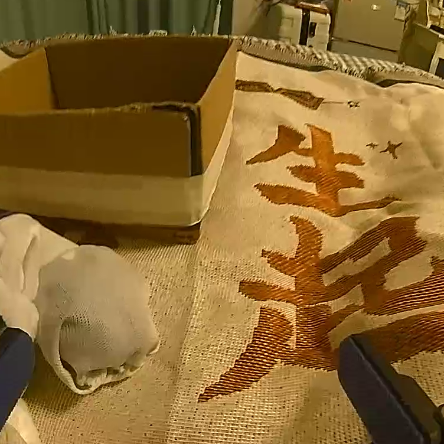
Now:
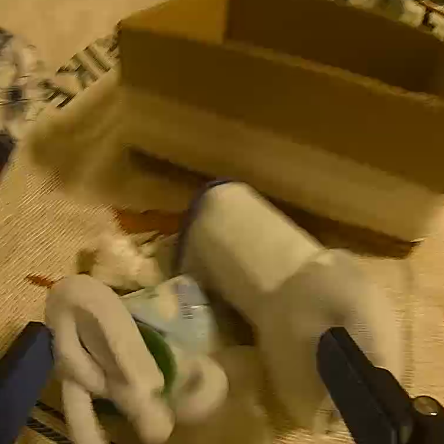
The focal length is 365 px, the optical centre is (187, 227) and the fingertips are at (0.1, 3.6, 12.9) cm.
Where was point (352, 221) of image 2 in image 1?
[128, 221]
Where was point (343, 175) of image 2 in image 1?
[101, 186]
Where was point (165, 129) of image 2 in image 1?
out of view
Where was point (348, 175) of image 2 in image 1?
[105, 185]
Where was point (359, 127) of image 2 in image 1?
[91, 147]
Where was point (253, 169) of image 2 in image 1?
[40, 199]
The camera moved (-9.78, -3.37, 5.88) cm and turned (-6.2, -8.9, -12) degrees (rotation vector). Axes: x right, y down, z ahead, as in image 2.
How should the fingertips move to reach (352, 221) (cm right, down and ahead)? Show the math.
Same point in image 1: (128, 221)
Lens distortion: too large to triangulate
Depth by eye ≈ 20.5 cm
Right of the camera ≈ 10.0 cm
Down from the camera ≈ -0.4 cm
Offset = (right, down, depth) − fingertips = (10.0, -0.4, 20.5) − (0.1, 3.6, 12.9) = (9.9, -4.0, 7.6) cm
Between the fingers? no
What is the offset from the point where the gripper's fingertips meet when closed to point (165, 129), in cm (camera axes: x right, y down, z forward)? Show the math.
Same point in image 1: out of view, so can't triangulate
Depth by eye ≈ 22.3 cm
Right of the camera ≈ -1.4 cm
Down from the camera ≈ -6.2 cm
Offset = (right, down, depth) − fingertips = (-1.4, -6.2, 22.3) − (0.1, 3.6, 12.9) = (-1.5, -9.8, 9.4) cm
Between the fingers? no
